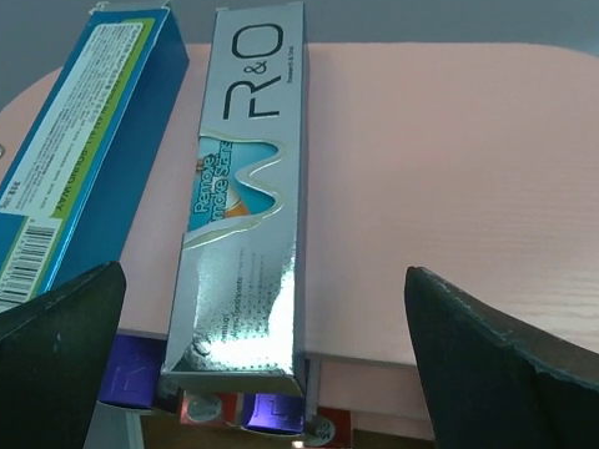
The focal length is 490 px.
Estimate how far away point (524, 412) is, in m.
0.074
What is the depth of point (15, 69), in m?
0.455
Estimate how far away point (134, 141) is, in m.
0.241
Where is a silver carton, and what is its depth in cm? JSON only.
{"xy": [235, 341], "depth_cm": 16.7}
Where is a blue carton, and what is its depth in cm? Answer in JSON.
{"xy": [58, 218], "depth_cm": 20.4}
